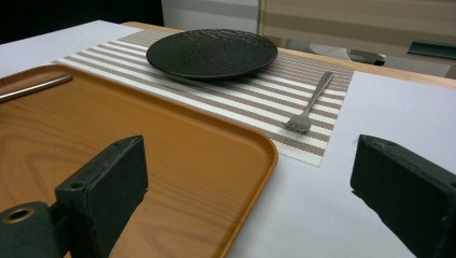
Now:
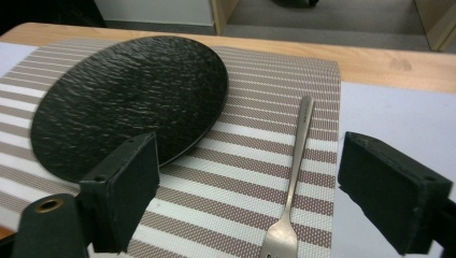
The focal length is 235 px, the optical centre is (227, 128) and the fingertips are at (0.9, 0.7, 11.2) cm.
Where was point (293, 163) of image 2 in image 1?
[312, 95]
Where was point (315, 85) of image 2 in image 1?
[336, 70]
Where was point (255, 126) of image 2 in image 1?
[288, 79]
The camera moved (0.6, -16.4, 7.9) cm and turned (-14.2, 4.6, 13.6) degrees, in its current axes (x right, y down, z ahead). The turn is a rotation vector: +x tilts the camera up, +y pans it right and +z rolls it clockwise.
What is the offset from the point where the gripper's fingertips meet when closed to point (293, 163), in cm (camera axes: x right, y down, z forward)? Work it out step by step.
In image 1: (312, 95)
Lens distortion: small
Without the rotation = (312, 95) rotated by (14.2, -4.6, -13.6) degrees = (279, 16)
Disparity in y = 16 − 163 = -147 px
Pixels from centre = 16 − 128 = -112 px
Depth = (focal length × move down − pixels from centre × move ahead) ÷ disparity = (235 × (-16.4) − (-112) × 7.9) ÷ (-147) = (-3854 − (-884.8)) ÷ (-147) = -2969.2 ÷ (-147) = 20.2 cm
Right of the camera = (x − centre x) × depth ÷ focal length = (293 − 227) × 20.2 ÷ 235 = 5.7 cm
Down from the camera = (y − centre y) × depth ÷ focal length = (163 − 128) × 20.2 ÷ 235 = 3.0 cm
From the fingertips = (right, down, depth) − fingertips = (5.7, 3.0, 20.2) − (0.9, 0.7, 11.2) = (4.8, 2.3, 9.0) cm
If I closed now, would that point be between the fingertips? no
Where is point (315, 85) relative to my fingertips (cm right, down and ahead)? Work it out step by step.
In image 1: (336, 70)
Lens distortion: small
Without the rotation = (336, 70) rotated by (14.2, -4.6, -13.6) degrees = (300, -19)
Disparity in y = -19 − 85 = -104 px
Pixels from centre = -19 − 128 = -147 px
Depth = (focal length × move down − pixels from centre × move ahead) ÷ disparity = (235 × (-16.4) − (-147) × 7.9) ÷ (-104) = (-3854 − (-1161.3)) ÷ (-104) = -2692.7 ÷ (-104) = 25.9 cm
Right of the camera = (x − centre x) × depth ÷ focal length = (315 − 227) × 25.9 ÷ 235 = 9.7 cm
Down from the camera = (y − centre y) × depth ÷ focal length = (85 − 128) × 25.9 ÷ 235 = -4.7 cm
From the fingertips = (right, down, depth) − fingertips = (9.7, -4.7, 25.9) − (0.9, 0.7, 11.2) = (8.8, -5.4, 14.7) cm
If I closed now, would that point be between the fingertips? no
